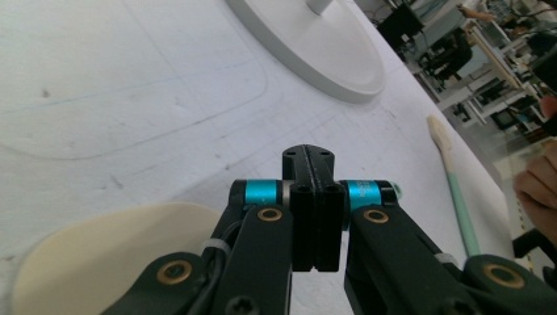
> depth of the surface at (331, 93)
Roughly is fine. Tell me briefly.
The surface at (331, 93) sits about 23 cm away.
> Depth of the surface at (168, 47) from the viewer? Roughly is fine. Tell me briefly.
The camera is 14 cm from the surface at (168, 47).
> Camera distance of the surface at (66, 113)? Roughly is fine. Tell me briefly.
It's roughly 10 cm from the lens.
> If you measured from the camera, how much farther would the surface at (151, 26) be than the surface at (22, 38)? Roughly is fine. Tell me briefly.
Estimated 4 cm.
> In this picture, how far from the camera is the surface at (149, 116)? Roughly is fine. Tell me briefly.
Close to 12 cm.
> Distance of the surface at (301, 167) from the lens? Roughly is fine. Tell me briefly.
I'd say 8 cm.
